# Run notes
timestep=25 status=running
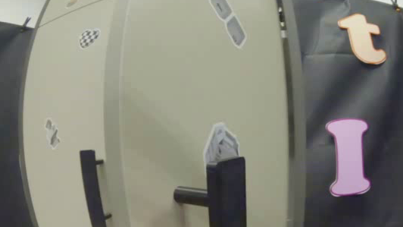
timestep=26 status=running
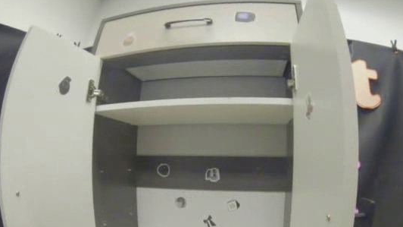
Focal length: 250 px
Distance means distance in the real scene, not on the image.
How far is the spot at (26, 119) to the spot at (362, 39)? Close to 1.447 meters.
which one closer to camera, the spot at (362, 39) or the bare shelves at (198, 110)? The bare shelves at (198, 110) are nearer the lens.
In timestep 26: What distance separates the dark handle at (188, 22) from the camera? Estimated at 0.575 meters.
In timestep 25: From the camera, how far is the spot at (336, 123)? 0.763 meters from the camera.
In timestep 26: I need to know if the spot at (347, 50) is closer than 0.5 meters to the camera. yes
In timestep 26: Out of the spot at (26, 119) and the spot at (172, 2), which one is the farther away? Farther: the spot at (172, 2)
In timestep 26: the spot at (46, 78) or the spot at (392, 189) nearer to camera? The nearer one is the spot at (46, 78).
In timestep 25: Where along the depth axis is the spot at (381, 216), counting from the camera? That's 0.663 meters.
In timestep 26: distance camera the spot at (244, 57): 0.607 meters from the camera.
